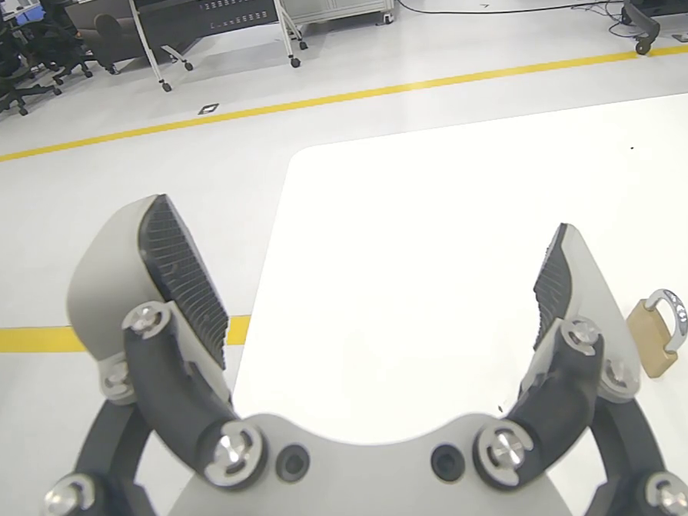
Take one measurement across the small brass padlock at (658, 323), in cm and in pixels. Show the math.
Physical span ≈ 4.7 cm
Edges: (649, 297), (673, 363)
Apparent span = √((673 − 649)² + (363 − 297)²) = 70 px
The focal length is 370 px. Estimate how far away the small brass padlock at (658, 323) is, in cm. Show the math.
Distance from the camera = focal length × physical span ÷ apparent span = 370 × 4.7 ÷ 70 = 24.8 cm
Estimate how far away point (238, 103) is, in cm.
239.7
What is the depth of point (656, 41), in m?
2.003
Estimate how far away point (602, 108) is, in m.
0.469
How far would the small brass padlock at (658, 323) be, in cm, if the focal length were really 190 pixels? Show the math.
Distance from the camera = focal length × physical span ÷ apparent span = 190 × 4.7 ÷ 70 = 12.8 cm
